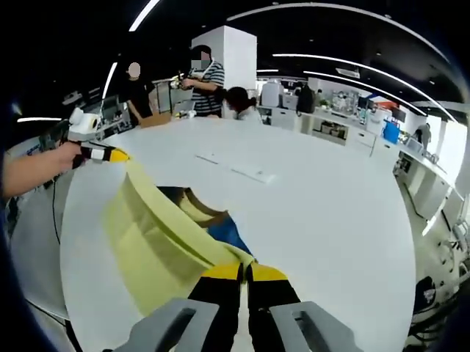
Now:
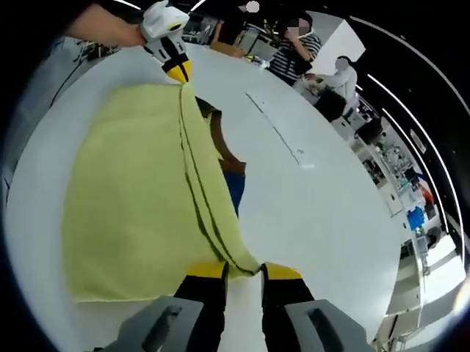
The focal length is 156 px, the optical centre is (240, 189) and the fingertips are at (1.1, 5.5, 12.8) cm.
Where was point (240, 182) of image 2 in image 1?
[232, 226]
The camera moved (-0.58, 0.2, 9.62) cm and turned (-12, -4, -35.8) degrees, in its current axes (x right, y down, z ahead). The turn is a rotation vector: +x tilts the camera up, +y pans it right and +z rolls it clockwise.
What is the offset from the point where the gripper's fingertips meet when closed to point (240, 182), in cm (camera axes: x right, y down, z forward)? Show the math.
Match in image 1: (232, 226)
Lens distortion: small
With the camera's turn undone = (232, 226) rotated by (12, 4, 35.8) degrees = (232, 187)
Disparity in x = 232 − 240 = -8 px, too small to triangulate
Depth ≈ 17.6 cm
Right of the camera = (x − centre x) × depth ÷ focal length = (240 − 240) × 17.6 ÷ 156 = 0.0 cm
Down from the camera = (y − centre y) × depth ÷ focal length = (182 − 189) × 17.6 ÷ 156 = -0.8 cm
From the fingertips = (right, down, depth) − fingertips = (0.0, -0.8, 17.6) − (1.1, 5.5, 12.8) = (-1.1, -6.3, 4.8) cm
Between the fingers? no
